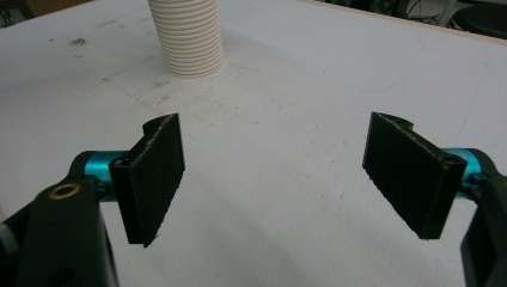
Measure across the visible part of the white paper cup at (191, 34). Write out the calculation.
Actual span ≈ 6.6 cm
Edges: (161, 40), (218, 30)
Span in the image = √((218 - 161)² + (40 - 30)²) = 58 px
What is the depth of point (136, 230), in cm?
7.5
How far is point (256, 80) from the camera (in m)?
0.301
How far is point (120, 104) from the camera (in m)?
0.281
